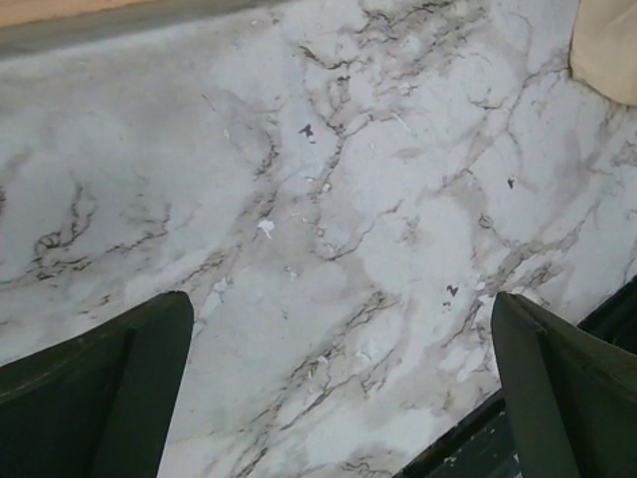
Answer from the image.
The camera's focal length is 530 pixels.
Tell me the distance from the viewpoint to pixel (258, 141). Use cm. Approx. 23.0 cm.
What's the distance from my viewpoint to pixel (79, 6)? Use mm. Approx. 143 mm.
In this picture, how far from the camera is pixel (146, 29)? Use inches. Approx. 7.8 in.
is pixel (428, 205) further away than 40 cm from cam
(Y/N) N.
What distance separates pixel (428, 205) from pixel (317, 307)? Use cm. Approx. 8.6 cm.
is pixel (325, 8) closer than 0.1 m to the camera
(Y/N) N.
